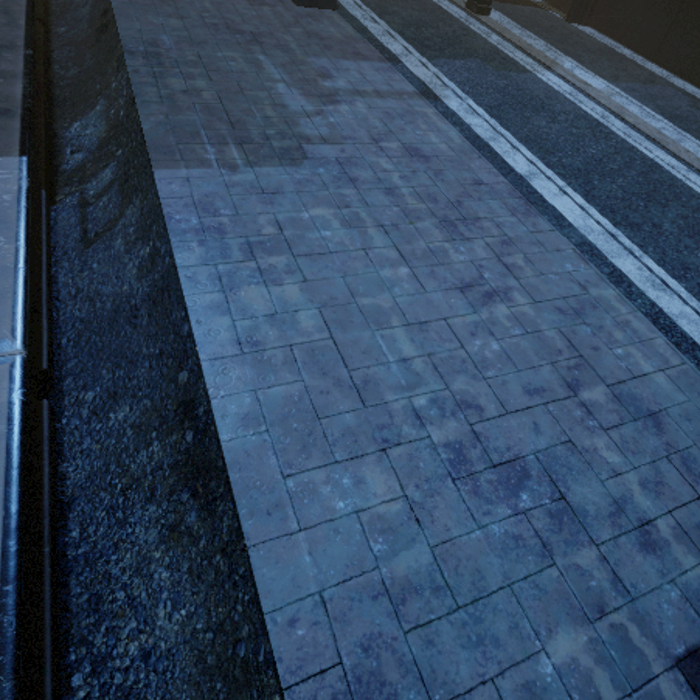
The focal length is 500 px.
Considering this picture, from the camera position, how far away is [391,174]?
7.05m

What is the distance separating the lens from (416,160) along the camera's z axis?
747 cm

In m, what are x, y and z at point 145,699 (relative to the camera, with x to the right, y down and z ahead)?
(-1.35, 2.33, 3.45)

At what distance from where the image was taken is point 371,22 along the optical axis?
39.3 feet

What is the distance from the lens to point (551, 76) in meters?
11.6

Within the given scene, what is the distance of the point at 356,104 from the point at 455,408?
634 centimetres

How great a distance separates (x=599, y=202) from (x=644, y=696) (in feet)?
22.0

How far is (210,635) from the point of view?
11.3ft

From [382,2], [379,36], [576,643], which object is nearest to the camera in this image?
[576,643]

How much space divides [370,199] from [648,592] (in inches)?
203

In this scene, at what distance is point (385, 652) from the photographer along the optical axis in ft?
9.96

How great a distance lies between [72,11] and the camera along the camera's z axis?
1140 cm

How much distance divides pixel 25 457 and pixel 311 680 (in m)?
2.71

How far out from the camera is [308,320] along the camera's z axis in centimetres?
484

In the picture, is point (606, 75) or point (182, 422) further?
point (606, 75)

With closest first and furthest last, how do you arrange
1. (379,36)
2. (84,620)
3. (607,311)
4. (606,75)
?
(84,620) < (607,311) < (379,36) < (606,75)

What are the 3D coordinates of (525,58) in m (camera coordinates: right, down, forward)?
(4.50, -7.45, 12.28)

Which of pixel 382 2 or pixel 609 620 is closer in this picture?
pixel 609 620

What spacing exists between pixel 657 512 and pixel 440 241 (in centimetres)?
374

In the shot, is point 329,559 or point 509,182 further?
point 509,182

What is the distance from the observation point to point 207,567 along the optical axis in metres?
3.67

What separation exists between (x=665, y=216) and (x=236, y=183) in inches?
260

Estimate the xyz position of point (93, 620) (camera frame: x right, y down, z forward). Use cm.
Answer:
(-187, 199, 383)
